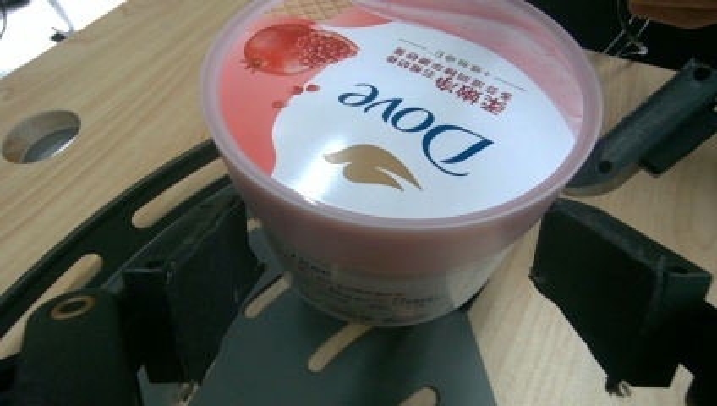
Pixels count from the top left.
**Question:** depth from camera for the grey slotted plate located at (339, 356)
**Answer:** It's 16.2 cm away.

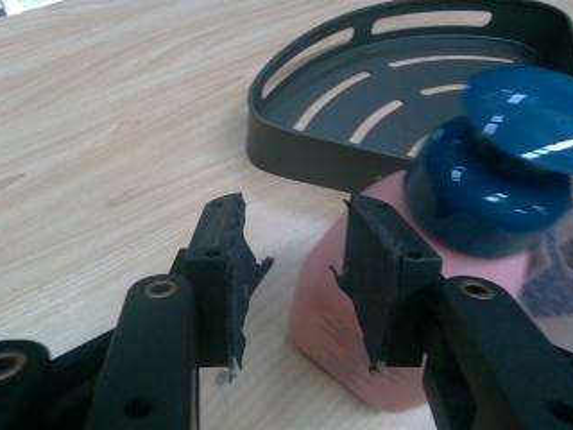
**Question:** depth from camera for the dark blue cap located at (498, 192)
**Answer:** It's 10.3 cm away.

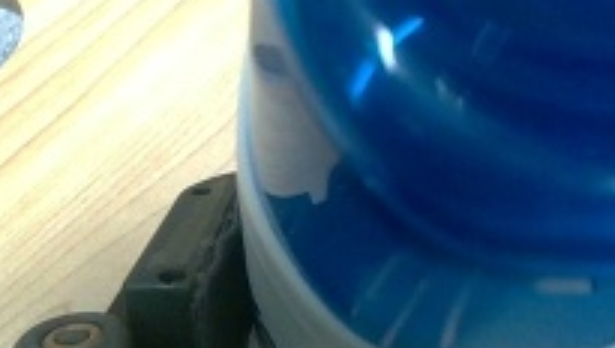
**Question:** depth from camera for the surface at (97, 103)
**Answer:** It's 22.0 cm away.

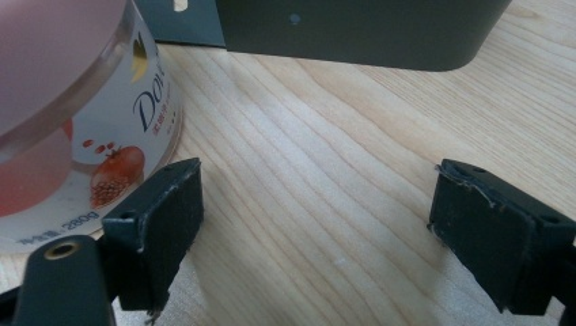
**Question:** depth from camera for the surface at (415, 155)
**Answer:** It's 11.3 cm away.

